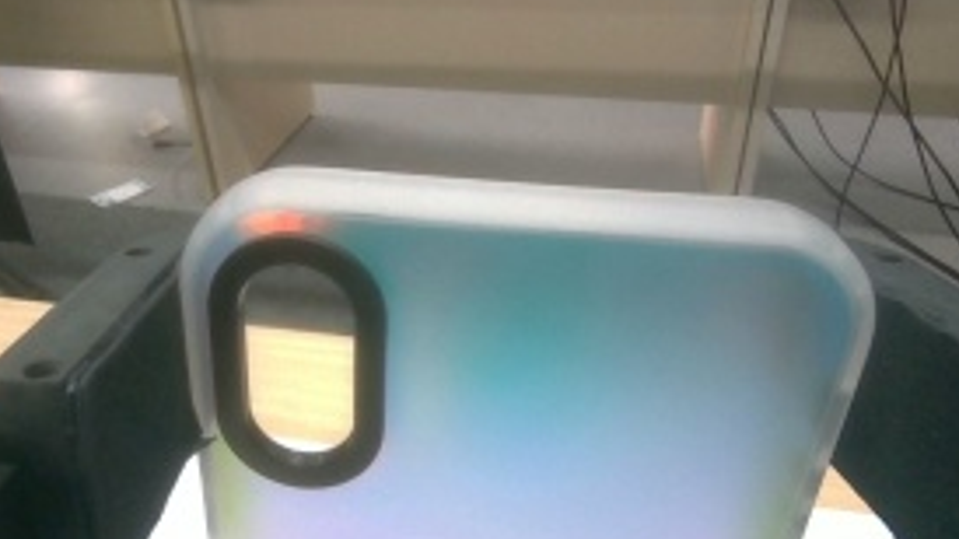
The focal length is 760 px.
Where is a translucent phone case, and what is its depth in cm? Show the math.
Location: (614, 344)
Edges: (197, 402), (848, 402)
Span in the image = 848 - 197 = 651 px
Real span: about 6.2 cm
Depth = focal length * real span / span in the image = 760 * 6.2 / 651 = 7.2 cm
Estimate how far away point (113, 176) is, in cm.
202.9
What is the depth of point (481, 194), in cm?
6.6
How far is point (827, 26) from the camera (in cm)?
137.1
